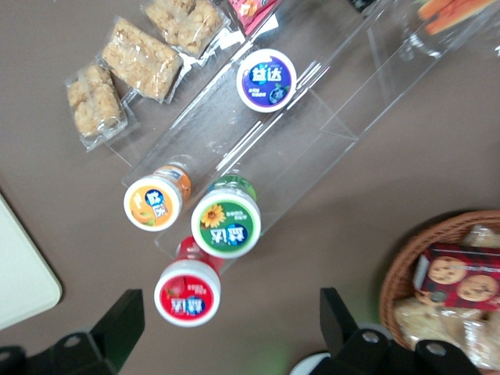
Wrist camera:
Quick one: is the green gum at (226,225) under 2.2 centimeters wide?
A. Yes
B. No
B
